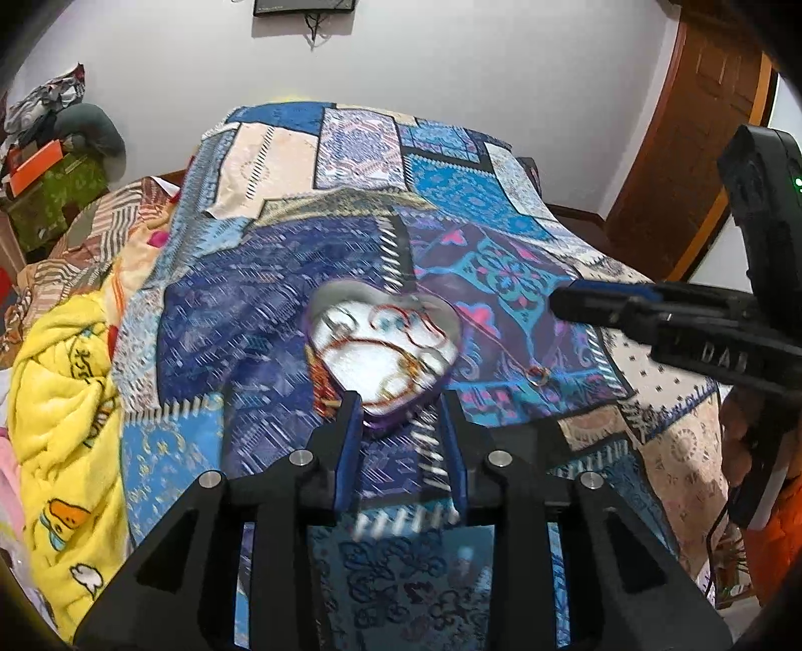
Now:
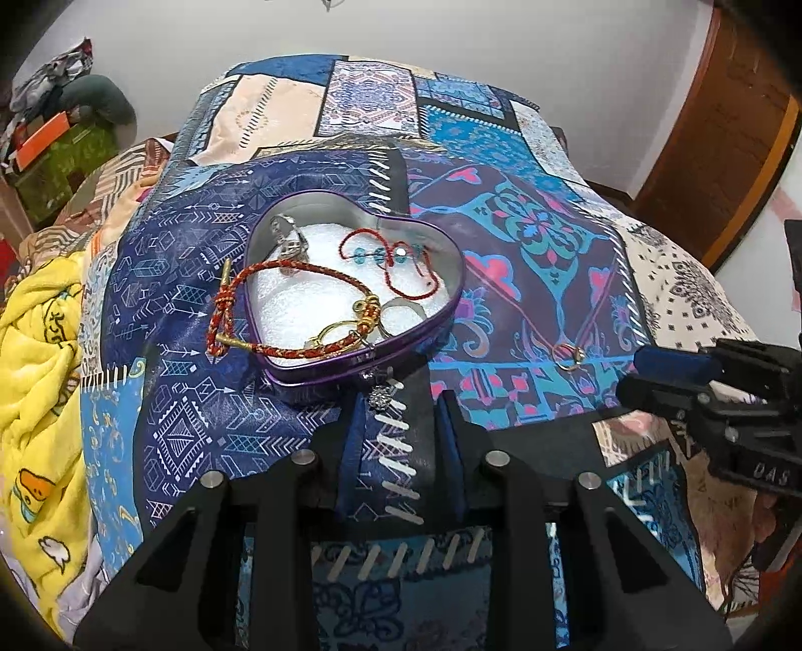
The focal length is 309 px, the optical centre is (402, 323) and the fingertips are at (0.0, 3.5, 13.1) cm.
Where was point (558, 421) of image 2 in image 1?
[532, 422]
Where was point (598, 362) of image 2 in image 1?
[562, 378]
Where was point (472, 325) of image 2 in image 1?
[466, 357]
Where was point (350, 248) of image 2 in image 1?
[377, 320]
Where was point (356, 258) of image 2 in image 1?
[382, 326]
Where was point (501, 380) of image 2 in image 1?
[490, 395]
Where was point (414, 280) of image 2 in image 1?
[426, 335]
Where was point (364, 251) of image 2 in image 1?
[388, 320]
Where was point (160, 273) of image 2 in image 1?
[217, 323]
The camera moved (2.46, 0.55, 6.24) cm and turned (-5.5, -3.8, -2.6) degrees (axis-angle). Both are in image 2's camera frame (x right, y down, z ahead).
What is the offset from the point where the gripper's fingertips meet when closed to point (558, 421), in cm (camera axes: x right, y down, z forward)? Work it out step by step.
Match in image 1: (532, 422)
Lens distortion: significant, but it mostly cancels in the depth
Corrected for the turn = (532, 422) rotated by (5.5, 3.8, 2.6) degrees = (549, 399)
Parallax in y = 399 - 421 = -22 px
Pixels from centre = 399 - 323 = 76 px
Depth = (focal length * move down - pixels from centre * move ahead) / parallax = (309 * 0.55 - 76 * 6.24) / (-22) = (169.95 - 474.24) / (-22) = -304.29 / (-22) = 13.8 cm
Right of the camera ~ 8.0 cm
Down from the camera ~ 5.1 cm
Offset = (right, down, depth) - fingertips = (8.0, 5.1, 13.8) - (0.0, 3.5, 13.1) = (8.0, 1.6, 0.7) cm
Would closing now pinch that exact spot? no
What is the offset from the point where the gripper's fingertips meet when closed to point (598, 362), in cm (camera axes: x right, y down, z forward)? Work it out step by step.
Match in image 1: (562, 378)
Lens distortion: too large to triangulate
Depth ~ 16.9 cm
Right of the camera ~ 12.6 cm
Down from the camera ~ 2.6 cm
Offset = (right, down, depth) - fingertips = (12.6, 2.6, 16.9) - (0.0, 3.5, 13.1) = (12.6, -0.9, 3.8) cm
Would closing now pinch that exact spot? no
